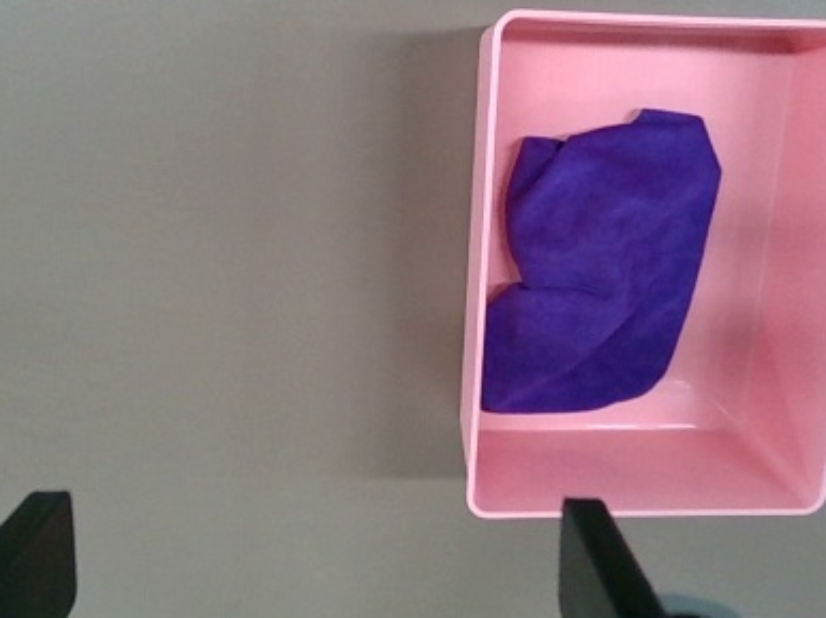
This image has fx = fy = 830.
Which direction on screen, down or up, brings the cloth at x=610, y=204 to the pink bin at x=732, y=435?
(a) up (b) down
(b) down
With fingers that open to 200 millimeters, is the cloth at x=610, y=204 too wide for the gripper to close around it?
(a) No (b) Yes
(a) No
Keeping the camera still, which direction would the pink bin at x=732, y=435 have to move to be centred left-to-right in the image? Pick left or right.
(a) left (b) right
(a) left
